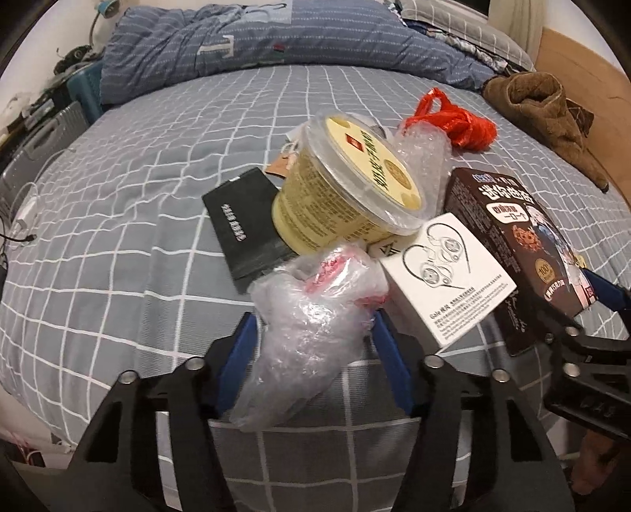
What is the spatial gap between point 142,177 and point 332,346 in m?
0.286

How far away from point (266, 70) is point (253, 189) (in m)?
0.652

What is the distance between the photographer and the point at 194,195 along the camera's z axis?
0.666 feet

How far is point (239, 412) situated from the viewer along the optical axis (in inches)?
3.76

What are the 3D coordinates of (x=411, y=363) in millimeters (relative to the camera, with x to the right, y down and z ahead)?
(35, 37, 76)

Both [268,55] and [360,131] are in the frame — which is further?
[268,55]

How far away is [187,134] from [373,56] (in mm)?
659

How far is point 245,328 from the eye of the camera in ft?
0.321

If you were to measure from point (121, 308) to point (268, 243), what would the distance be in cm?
12.5

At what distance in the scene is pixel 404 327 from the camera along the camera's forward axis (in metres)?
0.122

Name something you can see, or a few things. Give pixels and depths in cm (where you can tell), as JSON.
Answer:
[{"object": "crumpled clear plastic bag", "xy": [312, 327]}, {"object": "black packet", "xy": [245, 229], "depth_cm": 16.6}, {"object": "white earphone box", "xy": [446, 276], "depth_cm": 11.8}, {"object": "yellow lidded tub", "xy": [347, 189], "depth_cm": 9.7}, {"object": "grey checked bed", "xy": [118, 244], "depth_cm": 16.7}]

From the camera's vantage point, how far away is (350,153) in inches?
4.11

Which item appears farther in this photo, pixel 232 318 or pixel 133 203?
pixel 133 203

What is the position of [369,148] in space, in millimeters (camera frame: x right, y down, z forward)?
(32, -64, 127)

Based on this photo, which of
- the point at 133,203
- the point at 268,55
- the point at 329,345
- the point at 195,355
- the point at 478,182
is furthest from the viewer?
the point at 268,55

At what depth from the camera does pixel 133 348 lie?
12.1 cm

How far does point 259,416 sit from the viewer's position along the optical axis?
0.310 ft

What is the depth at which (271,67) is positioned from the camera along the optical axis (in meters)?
0.589
